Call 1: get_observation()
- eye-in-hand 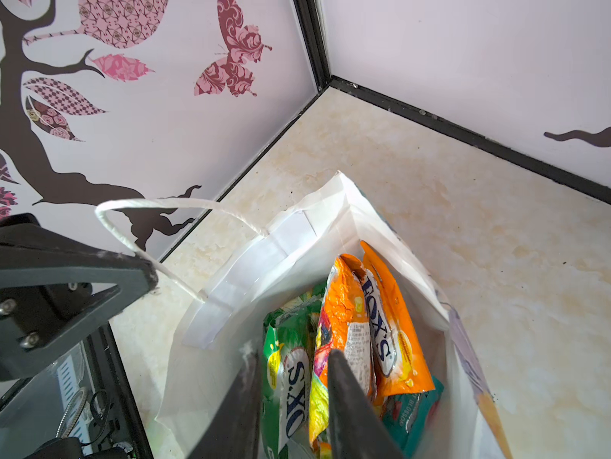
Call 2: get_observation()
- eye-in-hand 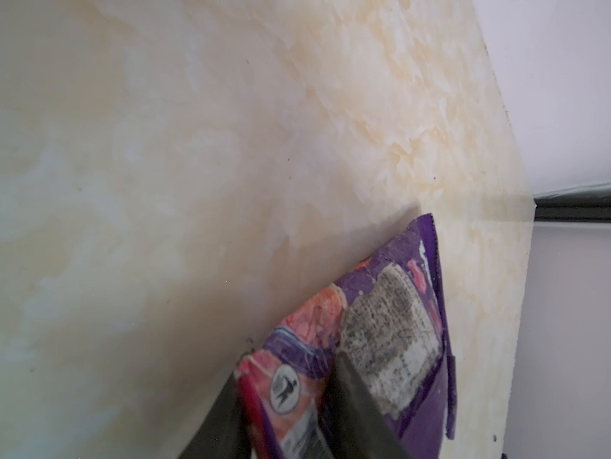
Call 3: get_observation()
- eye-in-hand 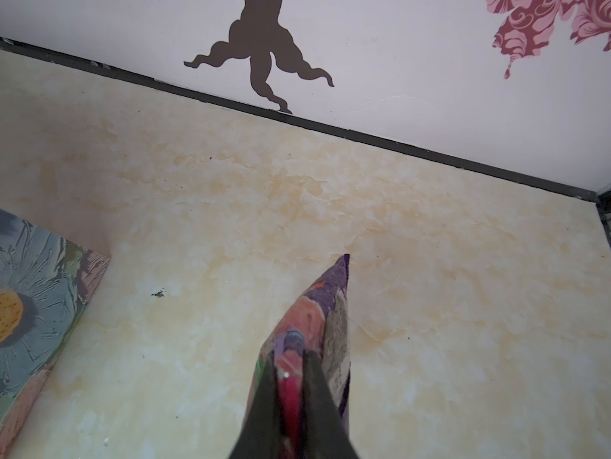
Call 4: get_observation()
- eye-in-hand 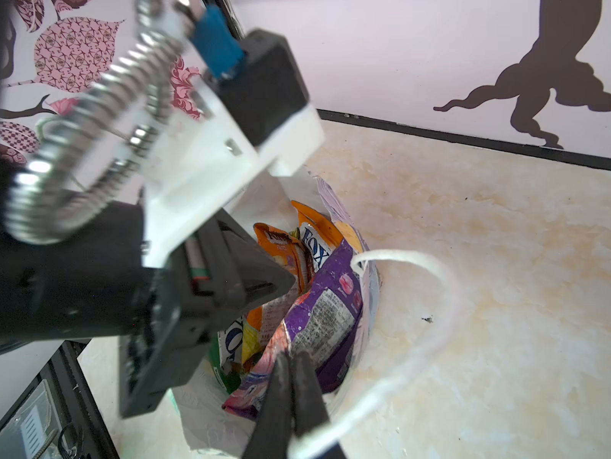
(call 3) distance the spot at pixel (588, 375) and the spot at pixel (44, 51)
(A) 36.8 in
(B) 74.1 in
A

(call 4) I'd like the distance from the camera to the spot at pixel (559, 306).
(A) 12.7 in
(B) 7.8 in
A

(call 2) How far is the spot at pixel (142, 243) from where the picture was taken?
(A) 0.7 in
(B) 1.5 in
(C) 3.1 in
C

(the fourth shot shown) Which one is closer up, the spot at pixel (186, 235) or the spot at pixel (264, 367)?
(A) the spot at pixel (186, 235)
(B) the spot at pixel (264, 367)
A

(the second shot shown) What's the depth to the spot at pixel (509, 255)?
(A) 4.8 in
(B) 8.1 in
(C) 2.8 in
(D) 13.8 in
D

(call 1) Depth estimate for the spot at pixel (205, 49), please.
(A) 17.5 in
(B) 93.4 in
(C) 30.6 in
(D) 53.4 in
A

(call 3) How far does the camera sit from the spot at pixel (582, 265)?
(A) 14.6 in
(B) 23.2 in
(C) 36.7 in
A

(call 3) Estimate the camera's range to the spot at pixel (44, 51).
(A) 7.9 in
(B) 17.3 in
B

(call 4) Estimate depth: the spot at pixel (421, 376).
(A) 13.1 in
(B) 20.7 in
A

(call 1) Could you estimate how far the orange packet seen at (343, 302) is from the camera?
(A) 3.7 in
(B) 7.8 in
B

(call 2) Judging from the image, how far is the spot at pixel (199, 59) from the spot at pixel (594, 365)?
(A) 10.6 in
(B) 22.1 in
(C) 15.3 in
B

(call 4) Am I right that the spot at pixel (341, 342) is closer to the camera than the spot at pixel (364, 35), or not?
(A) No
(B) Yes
B

